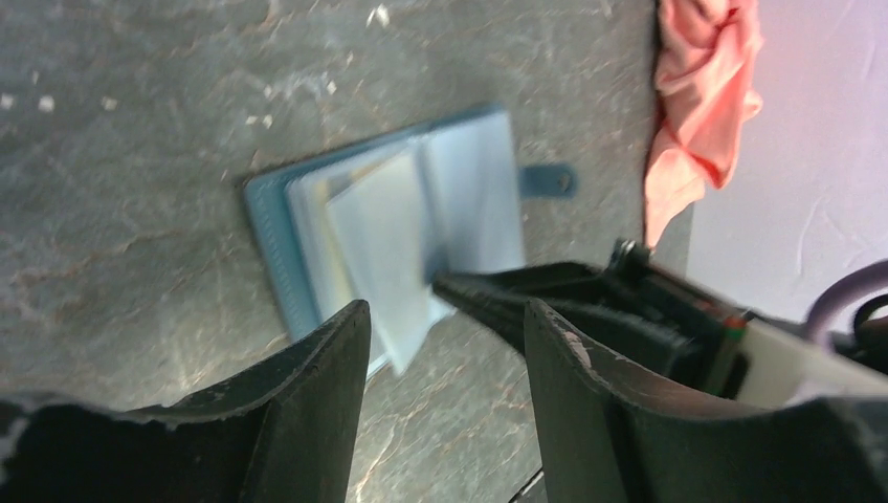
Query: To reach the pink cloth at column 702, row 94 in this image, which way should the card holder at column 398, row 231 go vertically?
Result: Up.
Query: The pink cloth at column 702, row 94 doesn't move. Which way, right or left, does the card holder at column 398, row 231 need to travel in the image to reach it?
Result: Right.
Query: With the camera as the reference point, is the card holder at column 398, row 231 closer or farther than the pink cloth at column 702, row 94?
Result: Closer.
